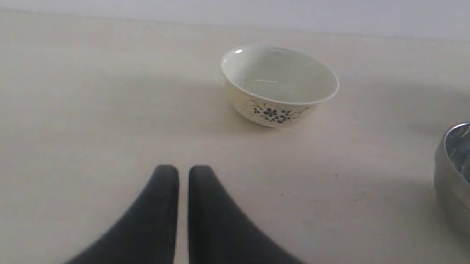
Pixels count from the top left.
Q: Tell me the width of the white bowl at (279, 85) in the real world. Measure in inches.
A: roughly 4.5 inches
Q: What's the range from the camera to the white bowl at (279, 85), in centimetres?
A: About 51.8 centimetres.
